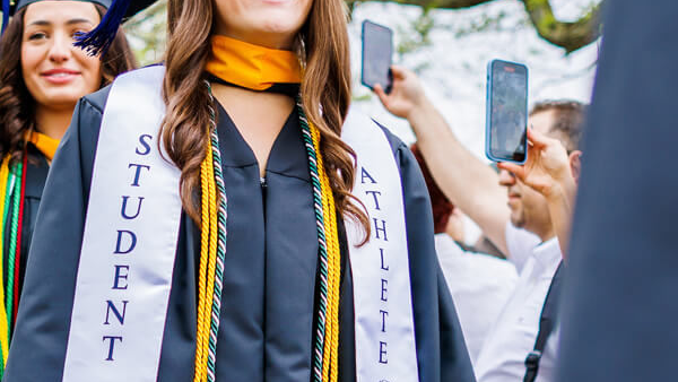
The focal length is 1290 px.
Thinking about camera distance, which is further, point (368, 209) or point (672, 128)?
point (368, 209)

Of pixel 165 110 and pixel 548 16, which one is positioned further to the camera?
pixel 548 16

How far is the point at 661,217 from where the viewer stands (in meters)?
0.51

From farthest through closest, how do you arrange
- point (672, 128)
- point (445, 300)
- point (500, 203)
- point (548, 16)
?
point (548, 16) > point (500, 203) > point (445, 300) > point (672, 128)

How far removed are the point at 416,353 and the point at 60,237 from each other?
2.63 ft

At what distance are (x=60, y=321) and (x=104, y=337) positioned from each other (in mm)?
112

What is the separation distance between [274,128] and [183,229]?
37 centimetres

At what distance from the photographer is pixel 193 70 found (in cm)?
281

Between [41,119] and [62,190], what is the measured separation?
5.22ft

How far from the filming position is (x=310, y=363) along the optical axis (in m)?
2.60

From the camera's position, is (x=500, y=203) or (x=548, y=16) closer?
(x=500, y=203)

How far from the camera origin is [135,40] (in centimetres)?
878

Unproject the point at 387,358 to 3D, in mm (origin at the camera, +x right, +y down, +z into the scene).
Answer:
(96, 342, 2676)

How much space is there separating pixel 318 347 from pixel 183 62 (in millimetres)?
694

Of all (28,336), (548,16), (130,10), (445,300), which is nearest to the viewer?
(28,336)

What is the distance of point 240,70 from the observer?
287 centimetres

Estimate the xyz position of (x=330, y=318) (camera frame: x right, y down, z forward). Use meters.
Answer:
(-0.02, 0.26, 2.66)

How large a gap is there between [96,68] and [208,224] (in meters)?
1.75

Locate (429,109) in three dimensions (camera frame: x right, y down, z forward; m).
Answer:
(0.32, -0.29, 4.57)

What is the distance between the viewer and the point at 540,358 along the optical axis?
4154 millimetres

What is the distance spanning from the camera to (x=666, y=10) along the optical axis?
20.8 inches

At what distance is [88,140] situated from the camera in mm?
2706

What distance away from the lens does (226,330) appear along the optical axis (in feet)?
8.35
